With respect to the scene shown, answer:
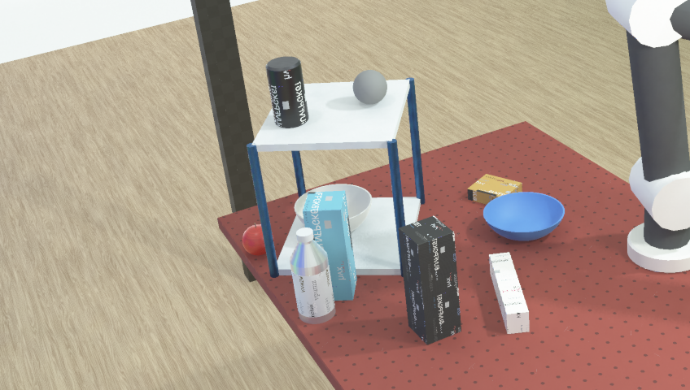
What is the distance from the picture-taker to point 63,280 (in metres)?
3.706

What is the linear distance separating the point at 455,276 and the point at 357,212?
0.451m

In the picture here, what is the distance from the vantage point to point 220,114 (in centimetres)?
323.5

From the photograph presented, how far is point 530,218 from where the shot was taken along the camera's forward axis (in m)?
2.044

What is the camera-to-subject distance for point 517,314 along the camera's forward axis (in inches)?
67.26

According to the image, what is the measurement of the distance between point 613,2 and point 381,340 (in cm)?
69.8

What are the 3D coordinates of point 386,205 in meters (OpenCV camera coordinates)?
(0.088, 0.022, 2.145)

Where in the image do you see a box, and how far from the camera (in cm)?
(508, 293), 175.8 cm

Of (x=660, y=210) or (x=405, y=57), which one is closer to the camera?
(x=660, y=210)

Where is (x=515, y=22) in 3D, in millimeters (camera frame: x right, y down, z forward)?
(947, -960, 5553)

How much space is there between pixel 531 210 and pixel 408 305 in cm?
43.9

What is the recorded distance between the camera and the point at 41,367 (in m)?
3.248

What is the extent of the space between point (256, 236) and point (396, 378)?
497mm

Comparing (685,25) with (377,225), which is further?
(377,225)

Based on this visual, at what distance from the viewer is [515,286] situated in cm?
177.5

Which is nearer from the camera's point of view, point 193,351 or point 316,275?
point 316,275

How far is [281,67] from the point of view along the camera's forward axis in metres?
1.830

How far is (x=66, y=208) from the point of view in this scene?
13.827ft
